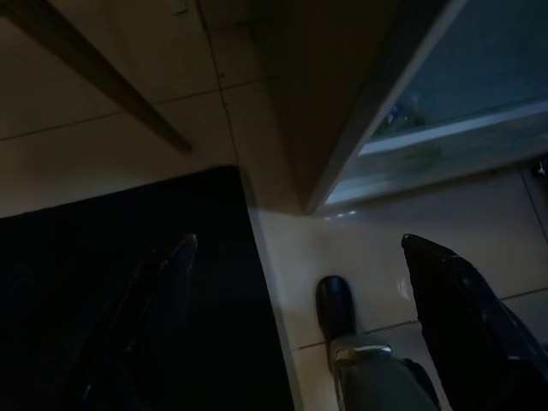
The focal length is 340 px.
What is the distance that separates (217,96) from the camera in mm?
680

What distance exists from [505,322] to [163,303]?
2.85 inches

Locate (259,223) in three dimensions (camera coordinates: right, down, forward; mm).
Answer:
(-27, 31, 639)

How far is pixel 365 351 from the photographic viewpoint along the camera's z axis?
376 mm

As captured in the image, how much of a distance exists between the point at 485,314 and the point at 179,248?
0.243 feet

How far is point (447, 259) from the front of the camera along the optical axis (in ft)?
0.273

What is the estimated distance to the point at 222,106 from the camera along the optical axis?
26.63 inches

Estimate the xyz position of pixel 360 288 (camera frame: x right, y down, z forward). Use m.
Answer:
(0.153, 0.145, 0.608)

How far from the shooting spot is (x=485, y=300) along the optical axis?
0.234 feet

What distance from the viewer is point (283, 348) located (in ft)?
1.937

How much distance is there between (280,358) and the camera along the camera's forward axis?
58.2cm

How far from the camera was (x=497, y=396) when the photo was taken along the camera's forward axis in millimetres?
67

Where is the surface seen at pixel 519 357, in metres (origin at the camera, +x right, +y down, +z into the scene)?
(0.044, 0.027, 0.061)

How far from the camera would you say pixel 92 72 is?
33.1 cm

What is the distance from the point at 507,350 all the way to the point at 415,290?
0.042 metres
